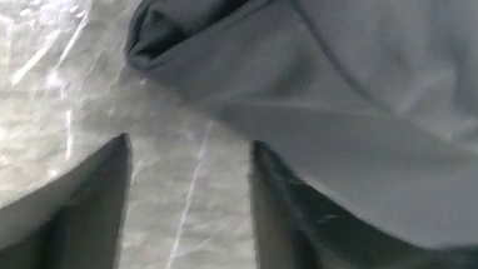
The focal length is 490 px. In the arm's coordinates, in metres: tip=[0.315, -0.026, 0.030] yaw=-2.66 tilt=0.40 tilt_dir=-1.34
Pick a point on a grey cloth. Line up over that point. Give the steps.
Grey cloth: at (406, 36)
Where the gripper would land: (185, 114)
Gap right in the picture ≈ 0.065 m
Gap up in the picture ≈ 0.032 m
Picture right, in the arm's axes = (cos(yaw), sin(yaw)) = (cos(-2.66), sin(-2.66)) = (-0.886, -0.463)
Picture up, in the arm's axes = (-sin(yaw), cos(yaw)) = (0.463, -0.886)
Move = gap right * picture right + gap up * picture up = 0.065 * (-0.886, -0.463) + 0.032 * (0.463, -0.886) = (-0.043, -0.058) m
New position = tip + move = (0.315, -0.026) + (-0.043, -0.058) = (0.272, -0.084) m
Length of the move = sqrt((-0.043)^2 + (-0.058)^2) = 0.072 m
Lined up to begin with (within 0.02 m)? 0.072 >= 0.02, so no
